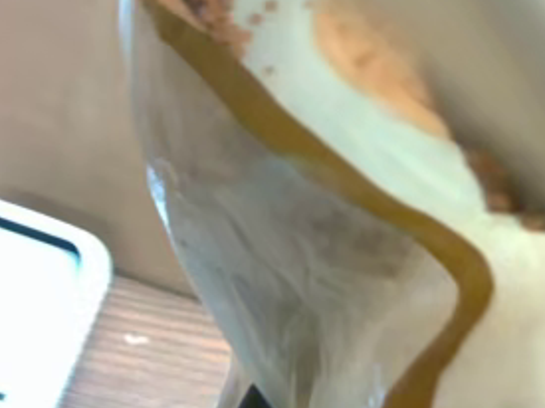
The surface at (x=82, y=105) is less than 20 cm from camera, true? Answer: no
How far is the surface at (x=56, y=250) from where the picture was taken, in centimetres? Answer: 34.6 cm, roughly.
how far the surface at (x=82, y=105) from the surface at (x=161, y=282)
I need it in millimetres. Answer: roughly 149 mm
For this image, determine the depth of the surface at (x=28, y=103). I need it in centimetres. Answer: About 35.4 cm.
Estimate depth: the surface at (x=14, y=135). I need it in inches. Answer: 14.8 in, roughly.
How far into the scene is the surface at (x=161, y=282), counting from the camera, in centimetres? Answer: Maybe 44.9 cm.
